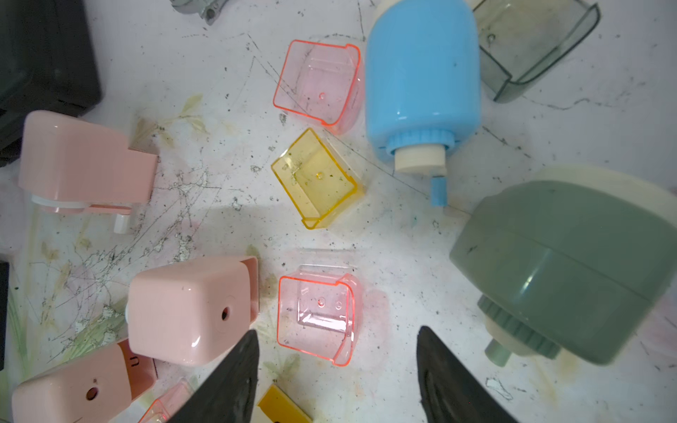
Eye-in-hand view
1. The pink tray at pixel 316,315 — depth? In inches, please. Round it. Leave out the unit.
8
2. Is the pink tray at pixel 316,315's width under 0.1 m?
yes
